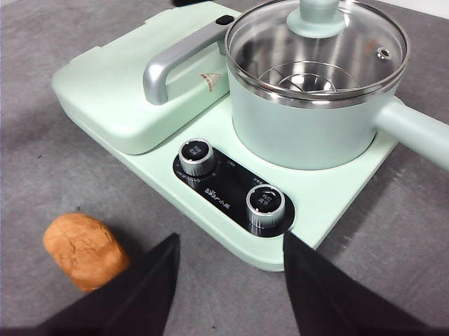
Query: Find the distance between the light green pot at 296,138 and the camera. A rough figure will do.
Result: I'd say 27 centimetres.
